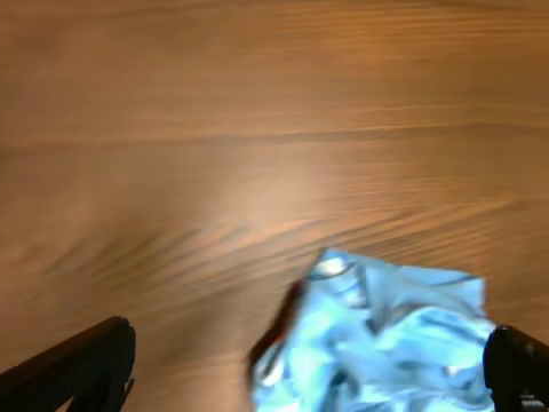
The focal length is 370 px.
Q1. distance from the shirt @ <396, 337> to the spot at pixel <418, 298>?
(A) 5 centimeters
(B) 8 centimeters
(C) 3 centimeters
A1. (A)

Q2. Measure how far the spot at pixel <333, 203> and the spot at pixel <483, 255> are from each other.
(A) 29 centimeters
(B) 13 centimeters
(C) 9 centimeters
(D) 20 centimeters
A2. (D)

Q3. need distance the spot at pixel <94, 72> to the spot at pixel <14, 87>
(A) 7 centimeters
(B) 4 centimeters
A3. (A)

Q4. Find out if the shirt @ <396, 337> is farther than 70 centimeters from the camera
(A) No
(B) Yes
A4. (A)

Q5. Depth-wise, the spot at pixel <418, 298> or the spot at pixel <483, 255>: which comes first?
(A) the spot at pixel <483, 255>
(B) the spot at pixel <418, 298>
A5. (B)

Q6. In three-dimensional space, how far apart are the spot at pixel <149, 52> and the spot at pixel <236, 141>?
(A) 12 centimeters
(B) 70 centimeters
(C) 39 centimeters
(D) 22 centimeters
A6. (A)

